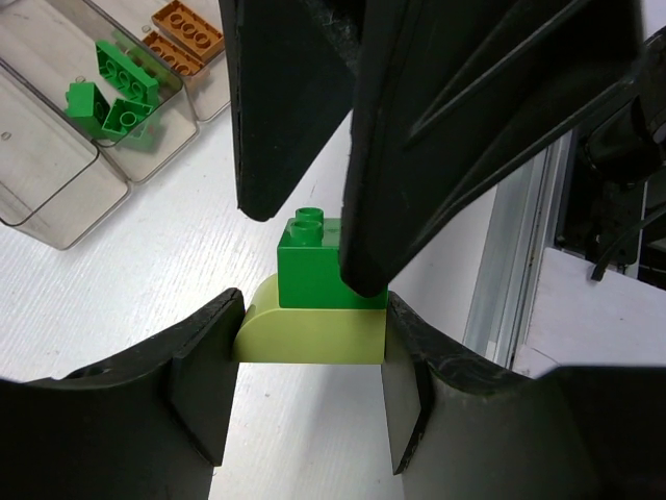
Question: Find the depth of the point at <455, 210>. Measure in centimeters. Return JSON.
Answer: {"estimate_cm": 9.5}

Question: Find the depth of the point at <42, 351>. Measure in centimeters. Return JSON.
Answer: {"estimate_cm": 29.8}

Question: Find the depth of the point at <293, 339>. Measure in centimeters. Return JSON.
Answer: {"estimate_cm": 12.3}

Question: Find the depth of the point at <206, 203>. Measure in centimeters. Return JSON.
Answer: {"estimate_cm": 34.1}

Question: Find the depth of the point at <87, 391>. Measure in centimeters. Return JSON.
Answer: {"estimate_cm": 5.6}

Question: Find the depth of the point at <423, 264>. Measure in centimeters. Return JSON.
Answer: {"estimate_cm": 34.3}

